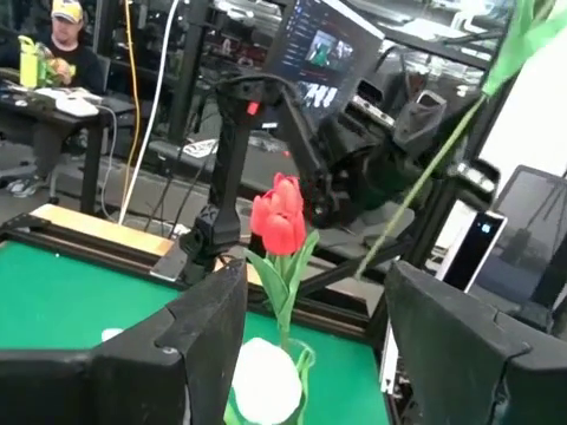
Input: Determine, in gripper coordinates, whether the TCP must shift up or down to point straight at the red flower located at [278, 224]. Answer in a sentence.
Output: To aim directly at the red flower located at [278, 224], the end effector must shift, in its own frame, down.
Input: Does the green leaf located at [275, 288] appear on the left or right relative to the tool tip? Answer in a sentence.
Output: Relative to the end effector, the green leaf located at [275, 288] falls on the left.
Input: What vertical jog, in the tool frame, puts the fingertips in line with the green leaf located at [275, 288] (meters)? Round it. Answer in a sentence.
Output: The TCP, moving up or down in gripper coordinates to center on the green leaf located at [275, 288], needs to go 0.15 meters down.
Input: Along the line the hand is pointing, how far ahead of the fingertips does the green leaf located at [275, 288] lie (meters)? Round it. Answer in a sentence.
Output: Depth-wise, along the approach, the green leaf located at [275, 288] lies in front of the fingers by 0.24 meters.
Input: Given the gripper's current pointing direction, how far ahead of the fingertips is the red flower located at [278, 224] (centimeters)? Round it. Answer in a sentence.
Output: The red flower located at [278, 224] lies ahead of the gripper tips, along the gripper axis, by 22 centimeters.
